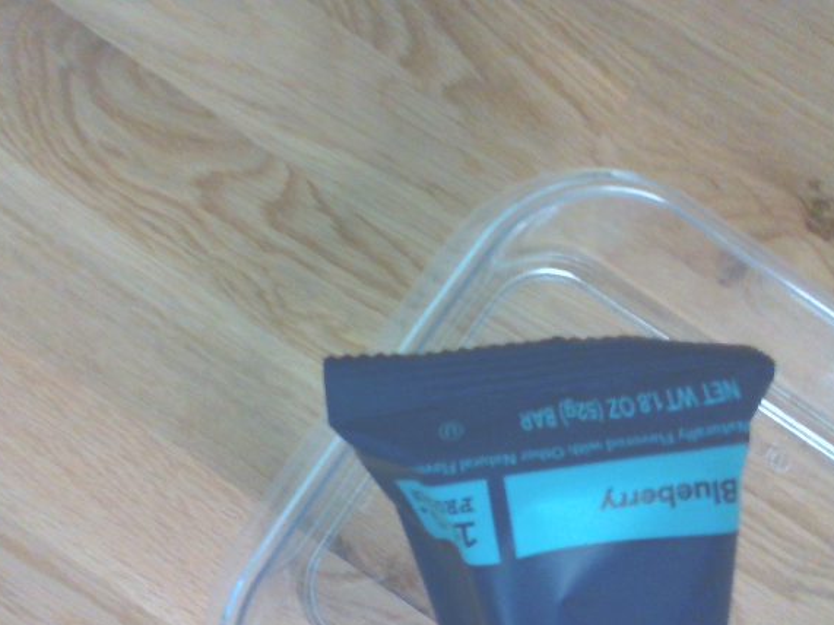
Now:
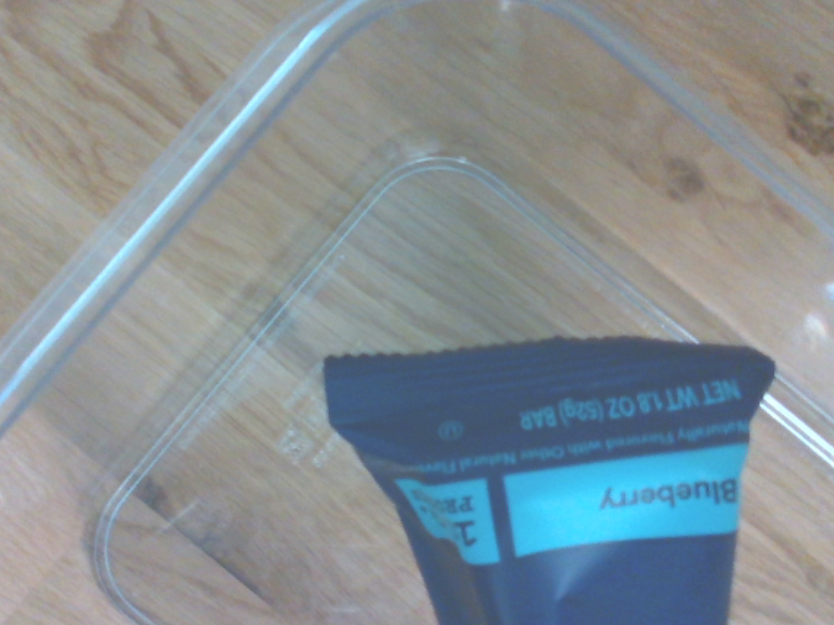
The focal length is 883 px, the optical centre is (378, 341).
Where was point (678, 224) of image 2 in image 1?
[727, 304]
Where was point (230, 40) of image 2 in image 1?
[370, 193]
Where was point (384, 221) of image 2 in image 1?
[500, 321]
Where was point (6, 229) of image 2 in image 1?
[213, 355]
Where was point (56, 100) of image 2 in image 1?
[242, 252]
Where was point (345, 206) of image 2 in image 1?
[469, 313]
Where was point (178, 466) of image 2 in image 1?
[361, 525]
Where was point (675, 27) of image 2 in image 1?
[712, 151]
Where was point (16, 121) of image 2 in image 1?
[213, 271]
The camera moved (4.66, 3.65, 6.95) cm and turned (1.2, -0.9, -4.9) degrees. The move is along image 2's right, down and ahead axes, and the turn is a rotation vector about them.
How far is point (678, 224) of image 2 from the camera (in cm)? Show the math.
Same point in image 1: (727, 304)
Lens distortion: small
With the camera's turn undone = (727, 304) rotated by (-1.2, 0.9, 4.9) degrees = (744, 353)
Shift in y = 353 − 224 = 129 px
Pixels from centre = 353 − 341 = 12 px
Depth = (focal length × move down − pixels from centre × move ahead) ÷ shift = (883 × 3.65 − 12 × 6.95) ÷ 129 = (3222.95 − 83.4) ÷ 129 = 3139.55 ÷ 129 = 24.3 cm
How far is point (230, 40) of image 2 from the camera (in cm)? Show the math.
Same point in image 1: (370, 193)
Lens distortion: small
With the camera's turn undone = (370, 193) rotated by (-1.2, 0.9, 4.9) degrees = (396, 212)
Shift in y = 212 − 40 = 172 px
Pixels from centre = 212 − 341 = -129 px
Depth = (focal length × move down − pixels from centre × move ahead) ÷ shift = (883 × 3.65 − (-129) × 6.95) ÷ 172 = (3222.95 − (-896.55)) ÷ 172 = 4119.5 ÷ 172 = 24.0 cm
